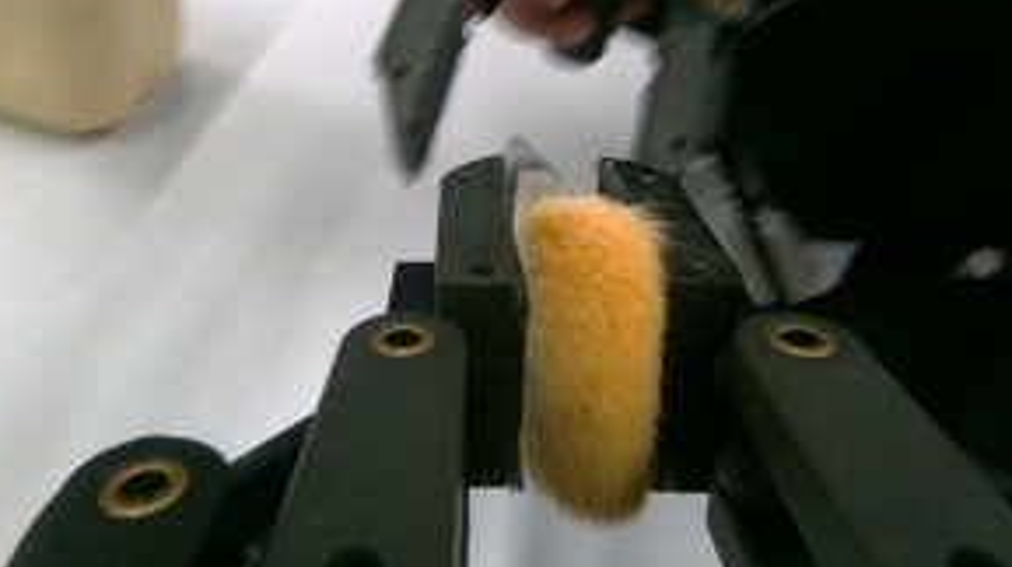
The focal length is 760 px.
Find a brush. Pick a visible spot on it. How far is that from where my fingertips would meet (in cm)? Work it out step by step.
Where the fingertips would meet: at (543, 230), depth ≈ 11.2 cm
Brush: at (586, 239), depth ≈ 8.1 cm
Forward = object depth − fingertip depth = 8.1 − 11.2 = -3.1 cm
Right of the fingertips ≈ 0.2 cm
Down from the fingertips ≈ 0.1 cm
Distance = √(forward² + right² + down²) = √((-3.1)² + 0.2² + 0.1²) = 3.1 cm
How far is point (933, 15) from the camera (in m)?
0.270
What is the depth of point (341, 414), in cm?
6.4
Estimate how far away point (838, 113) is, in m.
0.294
